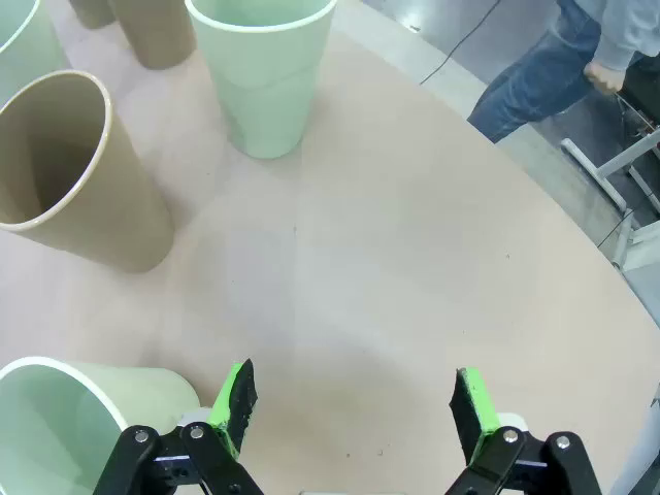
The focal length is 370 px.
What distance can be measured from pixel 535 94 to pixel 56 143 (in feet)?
3.258

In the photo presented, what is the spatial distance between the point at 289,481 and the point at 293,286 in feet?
0.523

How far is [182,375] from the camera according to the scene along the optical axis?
267 millimetres

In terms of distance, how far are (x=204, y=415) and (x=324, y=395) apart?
19.0 cm

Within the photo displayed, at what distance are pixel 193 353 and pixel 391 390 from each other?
16.1 centimetres

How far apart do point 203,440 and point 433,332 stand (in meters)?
0.245

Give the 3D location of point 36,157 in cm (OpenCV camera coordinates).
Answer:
(-18.3, -6.3, 17.5)

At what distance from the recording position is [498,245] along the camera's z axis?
32.4 cm

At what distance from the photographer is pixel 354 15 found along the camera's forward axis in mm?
1524

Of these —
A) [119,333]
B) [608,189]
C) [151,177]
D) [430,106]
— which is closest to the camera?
[119,333]

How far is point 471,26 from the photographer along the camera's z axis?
5.324 ft

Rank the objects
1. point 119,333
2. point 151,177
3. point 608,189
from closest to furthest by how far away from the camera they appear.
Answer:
1. point 119,333
2. point 151,177
3. point 608,189

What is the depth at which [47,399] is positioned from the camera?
0.150m

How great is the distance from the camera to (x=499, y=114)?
941 millimetres

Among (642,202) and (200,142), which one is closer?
(200,142)

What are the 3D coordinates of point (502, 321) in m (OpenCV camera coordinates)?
(0.158, 0.057, 0.308)

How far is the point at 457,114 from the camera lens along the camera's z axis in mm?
353

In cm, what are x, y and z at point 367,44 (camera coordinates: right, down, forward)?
(17.8, -96.6, 148.5)

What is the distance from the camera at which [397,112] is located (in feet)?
1.127

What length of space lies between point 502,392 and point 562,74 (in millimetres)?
775

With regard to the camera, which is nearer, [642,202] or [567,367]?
[567,367]

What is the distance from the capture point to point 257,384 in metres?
0.273

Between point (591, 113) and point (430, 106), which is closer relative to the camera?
point (430, 106)
